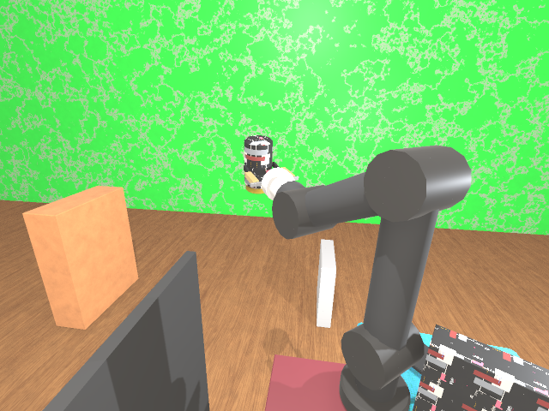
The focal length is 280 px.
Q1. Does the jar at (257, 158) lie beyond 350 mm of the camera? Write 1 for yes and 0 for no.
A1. 1

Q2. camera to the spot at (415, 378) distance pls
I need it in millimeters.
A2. 566

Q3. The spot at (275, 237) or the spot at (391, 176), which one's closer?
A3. spot at (391, 176)

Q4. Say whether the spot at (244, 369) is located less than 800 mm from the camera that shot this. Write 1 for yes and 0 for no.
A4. 0

